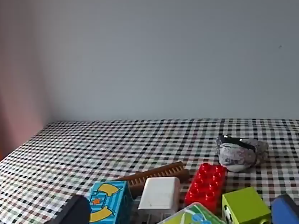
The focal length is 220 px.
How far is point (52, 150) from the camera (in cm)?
37.0
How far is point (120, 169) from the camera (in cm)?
29.5
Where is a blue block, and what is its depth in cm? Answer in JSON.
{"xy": [109, 204], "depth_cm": 19.3}
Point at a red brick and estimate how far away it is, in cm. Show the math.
Pixel: (206, 185)
Edge pixels: (191, 181), (223, 190)
Size in pixels = √((223 - 191)² + (190 - 181)²) = 33 px
Physical size ≈ 3.4 cm
Distance = focal length · physical size / size in pixels = 220 · 3.4 / 33 = 22.7 cm
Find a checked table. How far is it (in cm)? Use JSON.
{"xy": [43, 161], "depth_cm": 33.4}
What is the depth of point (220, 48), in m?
0.34
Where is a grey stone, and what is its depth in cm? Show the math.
Pixel: (241, 154)
Edge pixels: (238, 173), (243, 137)
Size in pixels = √((243 - 238)² + (173 - 137)²) = 36 px
Physical size ≈ 4.3 cm
Distance = focal length · physical size / size in pixels = 220 · 4.3 / 36 = 26.3 cm
